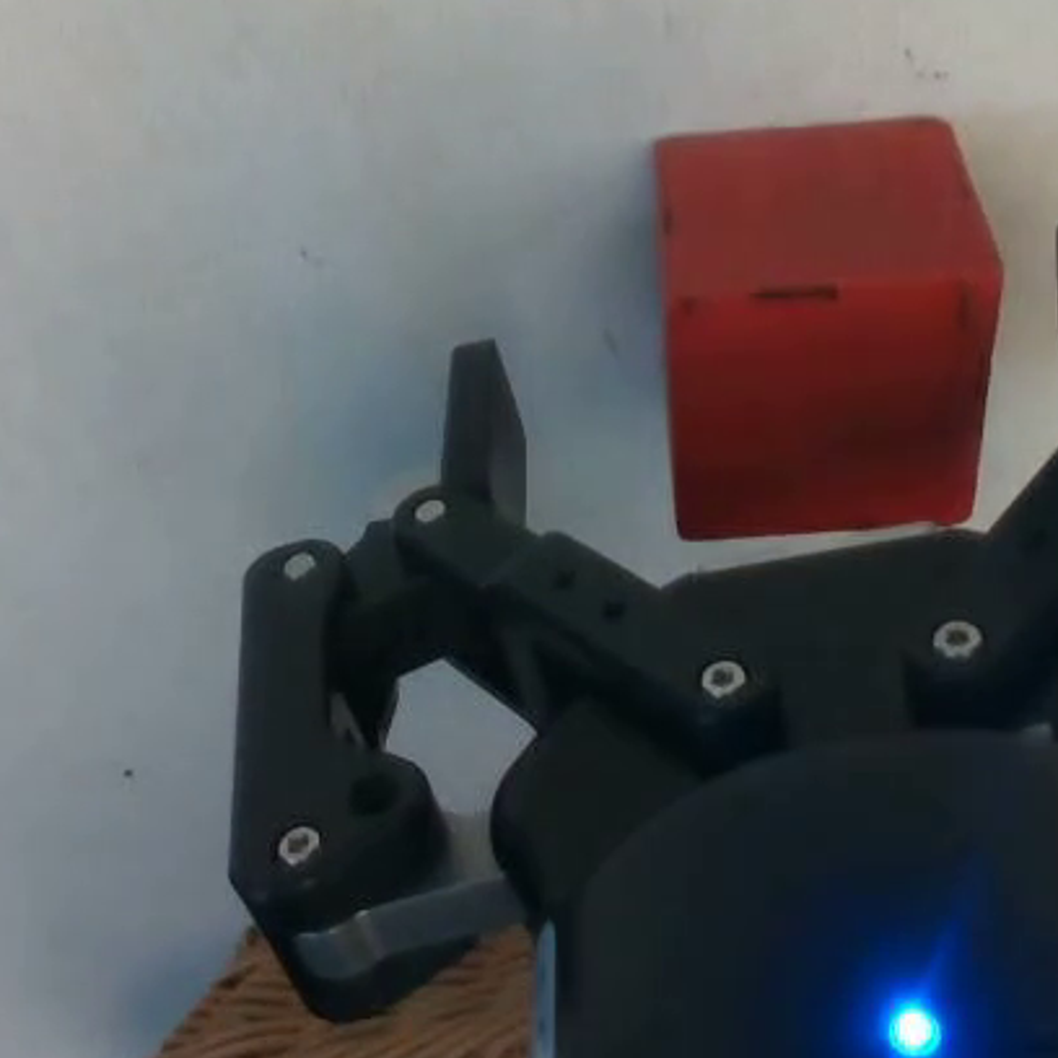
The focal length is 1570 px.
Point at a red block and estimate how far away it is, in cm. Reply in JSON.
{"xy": [818, 317], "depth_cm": 22.7}
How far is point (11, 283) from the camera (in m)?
0.289
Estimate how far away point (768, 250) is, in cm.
23.4
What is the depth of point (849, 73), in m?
0.260
